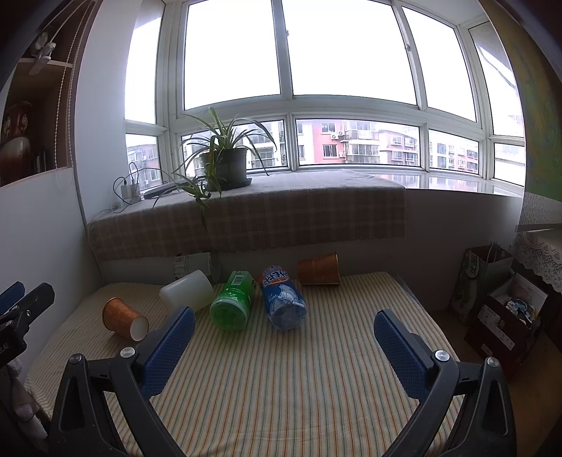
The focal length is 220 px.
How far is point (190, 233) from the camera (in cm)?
50.7
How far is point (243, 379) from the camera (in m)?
0.259
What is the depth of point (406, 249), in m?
0.544
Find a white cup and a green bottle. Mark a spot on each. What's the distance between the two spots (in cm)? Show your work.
White cup: pixel (192, 291), depth ≈ 37.6 cm
Green bottle: pixel (229, 311), depth ≈ 33.8 cm
Offset in the image plane ≈ 8.5 cm
Depth offset = 37.6 - 33.8 = 3.8 cm
Straight-line distance = √(offset in the image plane² + depth offset²) = √(8.5² + 3.8²) = 9.3 cm
